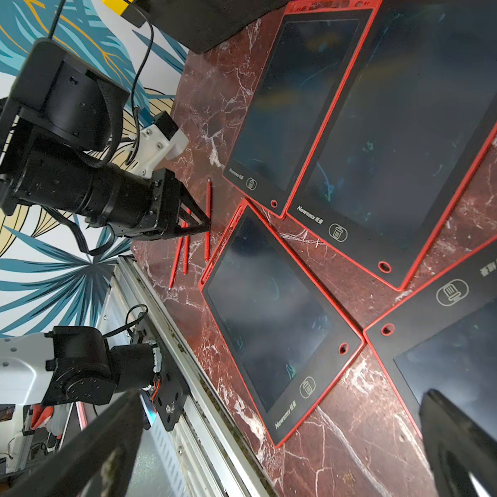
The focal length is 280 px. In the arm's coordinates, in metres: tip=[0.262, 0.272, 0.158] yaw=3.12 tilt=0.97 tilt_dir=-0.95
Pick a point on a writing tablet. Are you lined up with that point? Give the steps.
Writing tablet: at (447, 59)
Going straight down, the gripper lands at: (414, 363)
Offset right in the image ≈ 0.050 m
Offset up in the image ≈ 0.207 m
Image right, in the arm's axes = (cos(yaw), sin(yaw)) = (cos(3.12), sin(3.12)) = (-1.000, 0.022)
Image up, in the arm's axes = (-sin(yaw), cos(yaw)) = (-0.022, -1.000)
Move = offset right × image right + offset up × image up = 0.050 × (-1.000, 0.022) + 0.207 × (-0.022, -1.000) = (-0.055, -0.206) m
Target = tip + move = (0.262, 0.272) + (-0.055, -0.206) = (0.207, 0.066) m
Distance to move = √((-0.055)² + (-0.206)²) = 0.213 m
Lined up (within 0.02 m)? 0.213 ≥ 0.02, so no
